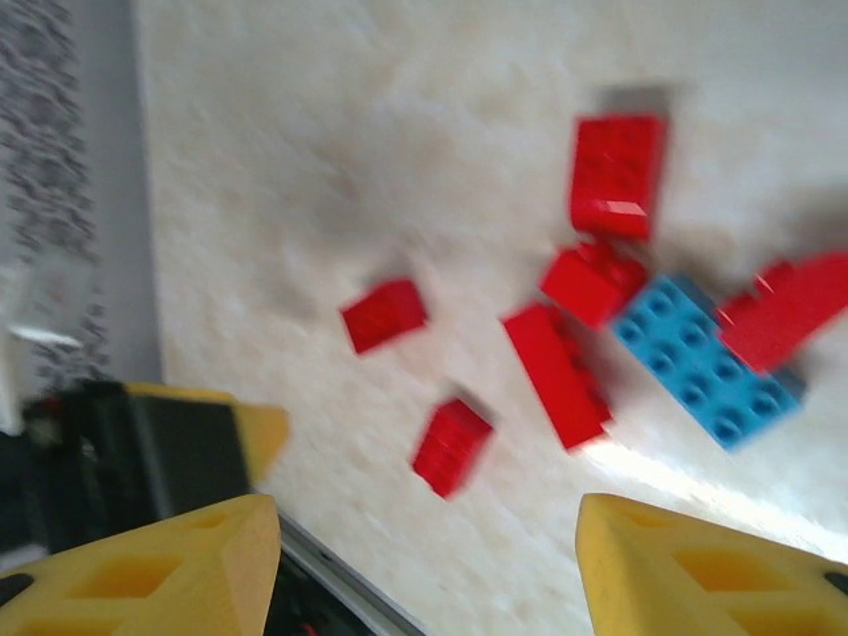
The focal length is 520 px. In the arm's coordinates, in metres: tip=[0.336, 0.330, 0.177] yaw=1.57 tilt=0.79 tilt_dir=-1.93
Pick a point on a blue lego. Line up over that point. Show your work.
Blue lego: pixel (667, 325)
Spot straight below the gripper: (684, 363)
Offset right in the picture ≈ -0.007 m
Offset up in the picture ≈ 0.014 m
Picture right, in the arm's axes = (cos(yaw), sin(yaw)) = (cos(1.57), sin(1.57)) = (0.001, 1.000)
Picture up, in the arm's axes = (-sin(yaw), cos(yaw)) = (-1.000, 0.001)
Move = offset right × picture right + offset up × picture up = -0.007 × (0.001, 1.000) + 0.014 × (-1.000, 0.001) = (-0.014, -0.007) m
New position = tip + move = (0.336, 0.330) + (-0.014, -0.007) = (0.322, 0.323) m
Length of the move = √((-0.014)² + (-0.007)²) = 0.016 m
Lined up to begin with (within 0.02 m)? 0.016 < 0.02, so yes
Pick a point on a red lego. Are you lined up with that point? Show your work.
Red lego: pixel (619, 151)
Spot straight below the gripper: (684, 363)
Offset right in the picture ≈ -0.029 m
Offset up in the picture ≈ 0.078 m
Picture right, in the arm's axes = (cos(yaw), sin(yaw)) = (cos(1.57), sin(1.57)) = (0.001, 1.000)
Picture up, in the arm's axes = (-sin(yaw), cos(yaw)) = (-1.000, 0.001)
Move = offset right × picture right + offset up × picture up = -0.029 × (0.001, 1.000) + 0.078 × (-1.000, 0.001) = (-0.078, -0.029) m
New position = tip + move = (0.336, 0.330) + (-0.078, -0.029) = (0.258, 0.301) m
Length of the move = √((-0.078)² + (-0.029)²) = 0.083 m
Lined up (within 0.02 m)? 0.083 ≥ 0.02, so no
